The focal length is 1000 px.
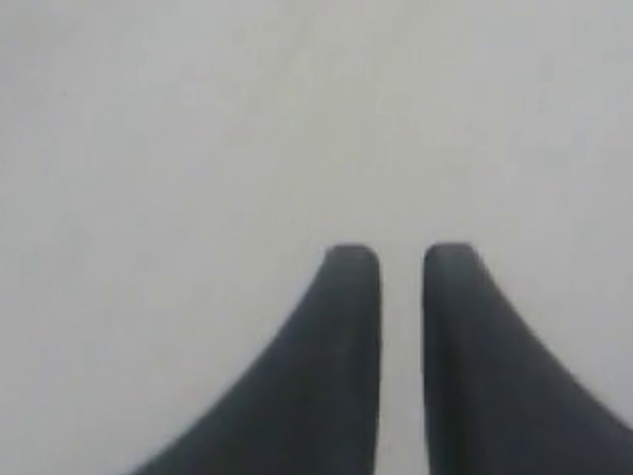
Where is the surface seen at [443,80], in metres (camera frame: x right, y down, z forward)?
(0.055, -0.068, 0.427)

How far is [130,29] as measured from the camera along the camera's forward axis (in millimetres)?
426

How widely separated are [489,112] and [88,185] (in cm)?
17.1

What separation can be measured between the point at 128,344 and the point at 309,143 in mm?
108

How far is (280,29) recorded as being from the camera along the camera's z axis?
0.43m

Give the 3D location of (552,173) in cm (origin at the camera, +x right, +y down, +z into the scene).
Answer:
(10.2, -2.7, 42.2)

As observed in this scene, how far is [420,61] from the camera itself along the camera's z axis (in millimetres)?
428

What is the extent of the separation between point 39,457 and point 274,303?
0.10 metres

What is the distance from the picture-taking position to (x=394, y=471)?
0.40 metres

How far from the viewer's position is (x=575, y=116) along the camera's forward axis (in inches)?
16.78

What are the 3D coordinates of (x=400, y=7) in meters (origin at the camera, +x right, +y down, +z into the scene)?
(0.037, -0.101, 0.431)

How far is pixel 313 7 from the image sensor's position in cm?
43.0

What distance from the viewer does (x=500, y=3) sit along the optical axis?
0.43m

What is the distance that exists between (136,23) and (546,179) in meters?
0.19

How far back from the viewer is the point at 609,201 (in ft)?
1.38

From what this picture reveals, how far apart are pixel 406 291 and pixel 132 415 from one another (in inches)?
4.60

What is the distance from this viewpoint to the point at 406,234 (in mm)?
417

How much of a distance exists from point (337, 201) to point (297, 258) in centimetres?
2.9
